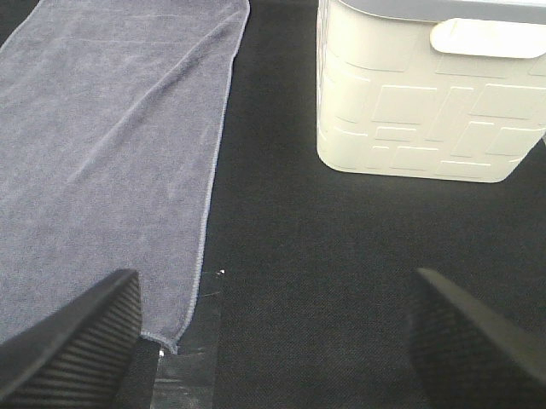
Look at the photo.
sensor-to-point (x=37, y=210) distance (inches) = 16.2
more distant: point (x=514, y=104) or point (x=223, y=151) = point (x=223, y=151)
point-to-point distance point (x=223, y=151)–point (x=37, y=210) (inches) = 7.5
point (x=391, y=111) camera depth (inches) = 15.0
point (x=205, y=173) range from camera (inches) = 17.8
